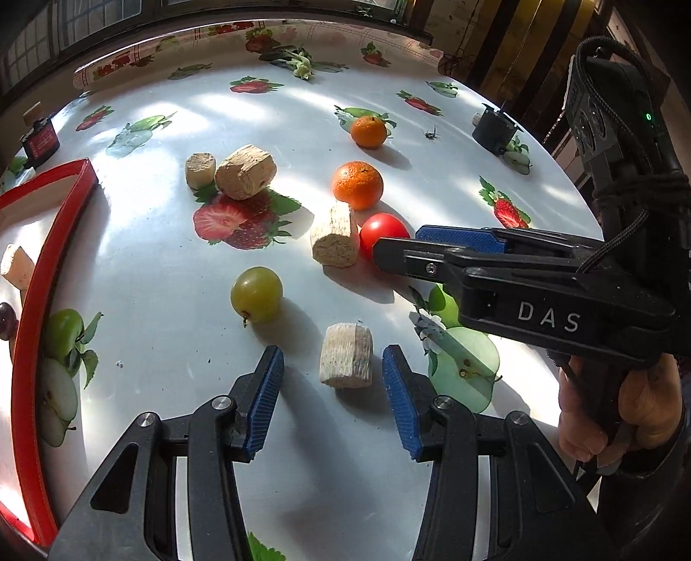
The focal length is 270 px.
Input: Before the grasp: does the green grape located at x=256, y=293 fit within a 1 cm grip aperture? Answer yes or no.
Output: no
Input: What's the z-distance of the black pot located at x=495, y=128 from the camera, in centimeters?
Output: 28.8 cm.
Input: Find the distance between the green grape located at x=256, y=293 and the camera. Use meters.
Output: 0.121 m, roughly.
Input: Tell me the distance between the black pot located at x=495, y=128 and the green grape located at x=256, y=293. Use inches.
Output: Looks like 15.6 in.
